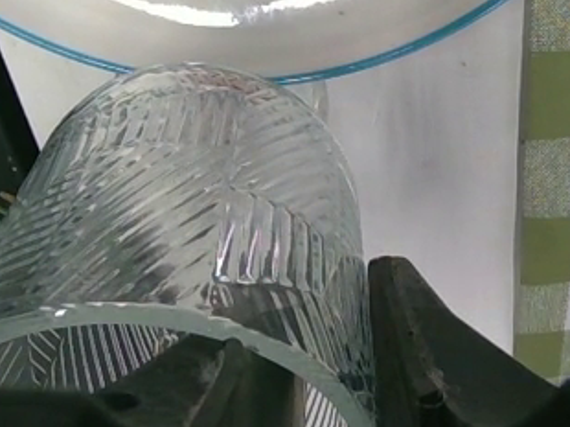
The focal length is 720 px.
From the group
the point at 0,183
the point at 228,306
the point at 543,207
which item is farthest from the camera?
the point at 0,183

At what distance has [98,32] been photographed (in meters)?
0.174

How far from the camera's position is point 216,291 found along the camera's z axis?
0.333 ft

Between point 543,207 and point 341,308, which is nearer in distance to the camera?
point 341,308

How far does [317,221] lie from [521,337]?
0.445ft

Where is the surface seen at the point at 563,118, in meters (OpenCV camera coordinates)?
(0.073, -0.025, 0.182)

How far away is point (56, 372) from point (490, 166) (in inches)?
4.79

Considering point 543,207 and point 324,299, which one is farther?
point 543,207

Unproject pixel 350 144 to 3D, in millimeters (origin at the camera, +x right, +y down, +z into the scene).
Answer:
(18, -19, 199)

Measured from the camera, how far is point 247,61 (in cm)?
17.3

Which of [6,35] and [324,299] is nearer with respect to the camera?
[324,299]

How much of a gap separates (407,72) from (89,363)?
10.2cm

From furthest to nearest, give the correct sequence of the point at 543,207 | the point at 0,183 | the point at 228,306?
1. the point at 0,183
2. the point at 543,207
3. the point at 228,306

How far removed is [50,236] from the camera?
0.113 meters

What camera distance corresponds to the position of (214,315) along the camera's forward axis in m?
0.098

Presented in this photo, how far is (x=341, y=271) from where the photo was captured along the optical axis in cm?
12.0

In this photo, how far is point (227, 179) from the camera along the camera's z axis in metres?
0.120

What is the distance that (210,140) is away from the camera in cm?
12.7

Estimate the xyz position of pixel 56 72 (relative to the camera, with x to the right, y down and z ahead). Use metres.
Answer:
(-0.063, -0.039, 0.204)

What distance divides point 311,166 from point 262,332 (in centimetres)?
4.6

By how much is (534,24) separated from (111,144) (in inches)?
4.11

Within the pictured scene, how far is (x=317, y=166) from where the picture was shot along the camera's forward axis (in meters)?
0.135
